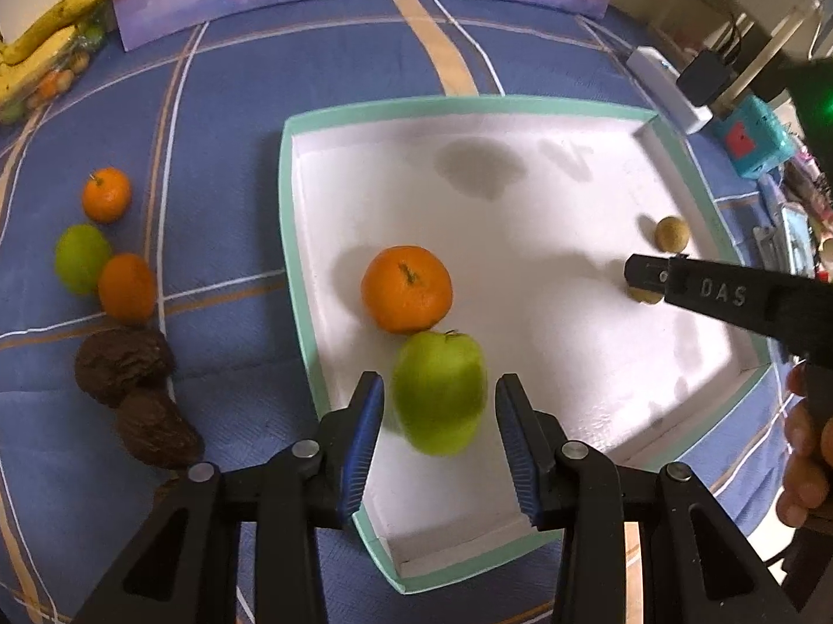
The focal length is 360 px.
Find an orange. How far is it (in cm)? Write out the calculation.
Position in the image: (405, 283)
Edge pixels: (370, 314), (442, 264)
Apparent size = √((442 − 370)² + (314 − 264)²) = 88 px
Real size ≈ 3.6 cm
Depth = focal length × real size / apparent size = 360 × 3.6 / 88 = 14.7 cm
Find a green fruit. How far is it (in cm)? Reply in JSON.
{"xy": [441, 380], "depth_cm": 11.6}
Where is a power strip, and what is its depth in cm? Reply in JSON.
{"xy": [658, 75], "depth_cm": 29.3}
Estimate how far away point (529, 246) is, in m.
0.20
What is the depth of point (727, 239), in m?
0.21
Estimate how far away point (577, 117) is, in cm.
22.8
